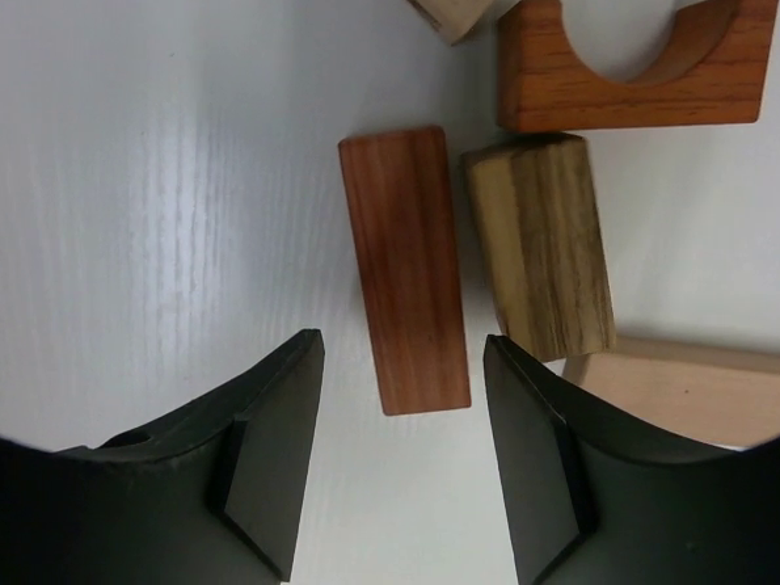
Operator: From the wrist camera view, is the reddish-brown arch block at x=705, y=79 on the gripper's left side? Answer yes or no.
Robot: no
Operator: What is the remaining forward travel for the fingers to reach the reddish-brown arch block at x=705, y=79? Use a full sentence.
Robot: For the fingertips to be even with the reddish-brown arch block at x=705, y=79, the arm must advance 3.2 cm.
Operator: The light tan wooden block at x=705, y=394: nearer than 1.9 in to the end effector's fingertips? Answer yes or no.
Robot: no
